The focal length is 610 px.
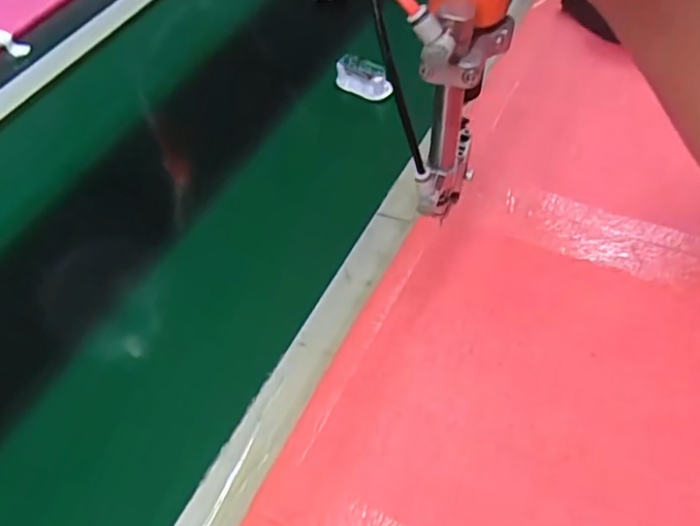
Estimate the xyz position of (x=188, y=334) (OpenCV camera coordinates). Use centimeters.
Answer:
(-23.8, 10.5, 90.3)

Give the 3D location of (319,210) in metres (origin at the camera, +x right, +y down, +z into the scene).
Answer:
(-0.042, -0.073, 0.839)

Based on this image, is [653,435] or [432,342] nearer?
[653,435]

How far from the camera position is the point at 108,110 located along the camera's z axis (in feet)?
2.885

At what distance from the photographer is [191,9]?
3.234 ft

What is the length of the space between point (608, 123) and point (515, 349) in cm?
22.7

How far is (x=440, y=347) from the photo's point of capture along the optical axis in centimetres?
38.3

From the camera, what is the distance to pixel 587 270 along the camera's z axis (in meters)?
0.402

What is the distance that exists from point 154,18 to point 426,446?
2.677 ft

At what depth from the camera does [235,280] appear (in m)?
0.892

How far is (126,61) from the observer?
35.22 inches

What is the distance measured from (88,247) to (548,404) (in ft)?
2.310

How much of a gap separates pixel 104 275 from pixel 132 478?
295mm

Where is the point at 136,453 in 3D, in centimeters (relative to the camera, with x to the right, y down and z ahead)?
(-30.3, 27.0, 87.6)

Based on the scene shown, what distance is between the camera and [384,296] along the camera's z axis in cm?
40.7

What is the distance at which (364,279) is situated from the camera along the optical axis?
43.1 cm

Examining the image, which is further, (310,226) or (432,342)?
(310,226)

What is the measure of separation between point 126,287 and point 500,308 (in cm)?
66.3

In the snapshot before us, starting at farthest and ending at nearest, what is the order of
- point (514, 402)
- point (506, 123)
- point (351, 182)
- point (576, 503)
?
point (351, 182) > point (506, 123) > point (514, 402) > point (576, 503)

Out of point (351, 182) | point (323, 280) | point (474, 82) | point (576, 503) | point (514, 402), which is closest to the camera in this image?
point (474, 82)

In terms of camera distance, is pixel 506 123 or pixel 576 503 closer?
pixel 576 503

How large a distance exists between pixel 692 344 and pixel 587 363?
63mm

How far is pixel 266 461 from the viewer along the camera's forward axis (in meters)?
0.357
